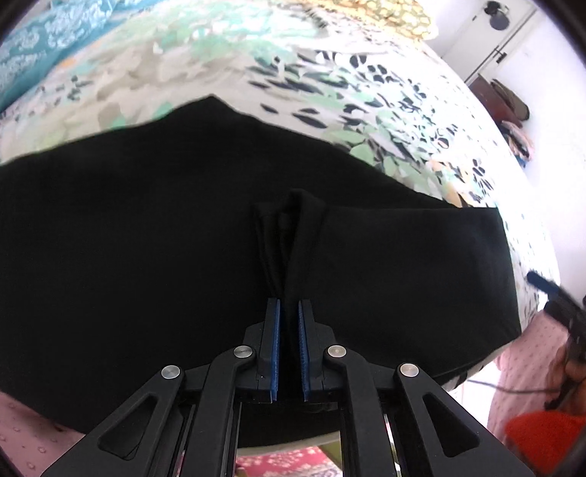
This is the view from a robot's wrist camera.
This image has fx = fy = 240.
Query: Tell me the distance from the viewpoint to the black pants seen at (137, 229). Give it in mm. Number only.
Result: 124
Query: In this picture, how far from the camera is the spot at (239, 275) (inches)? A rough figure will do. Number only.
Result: 5
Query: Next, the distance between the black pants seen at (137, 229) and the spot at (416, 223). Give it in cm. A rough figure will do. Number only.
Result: 20
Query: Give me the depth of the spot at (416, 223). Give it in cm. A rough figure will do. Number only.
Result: 18
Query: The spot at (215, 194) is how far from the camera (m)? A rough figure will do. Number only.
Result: 0.15
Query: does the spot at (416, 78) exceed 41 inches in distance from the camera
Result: Nope
